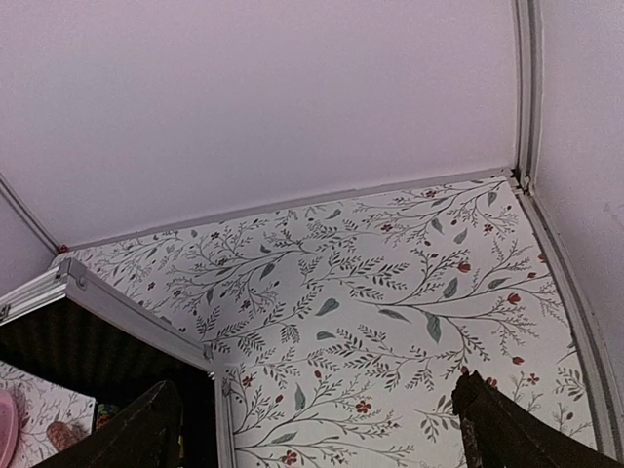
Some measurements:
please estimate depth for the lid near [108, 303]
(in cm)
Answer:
21.2
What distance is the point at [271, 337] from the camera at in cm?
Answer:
39.0
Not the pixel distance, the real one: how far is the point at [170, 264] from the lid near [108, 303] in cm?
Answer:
35.8
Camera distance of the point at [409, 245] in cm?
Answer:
42.7
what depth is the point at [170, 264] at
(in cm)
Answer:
55.6
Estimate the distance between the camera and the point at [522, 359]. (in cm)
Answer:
27.2
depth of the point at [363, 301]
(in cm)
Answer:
38.8
